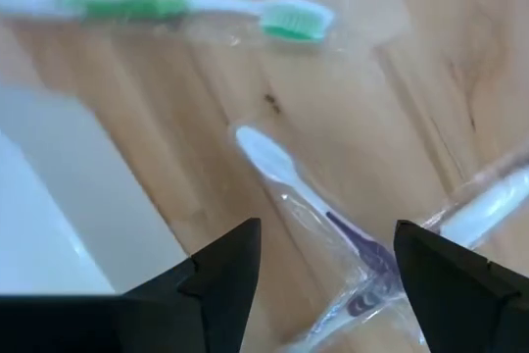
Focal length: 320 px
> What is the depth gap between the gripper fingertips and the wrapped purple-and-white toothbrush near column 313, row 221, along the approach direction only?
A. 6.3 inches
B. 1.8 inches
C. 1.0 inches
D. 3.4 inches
B. 1.8 inches
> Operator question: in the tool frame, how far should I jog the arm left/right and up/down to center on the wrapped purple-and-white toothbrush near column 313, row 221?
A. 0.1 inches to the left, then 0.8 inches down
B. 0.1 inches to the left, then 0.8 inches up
A. 0.1 inches to the left, then 0.8 inches down
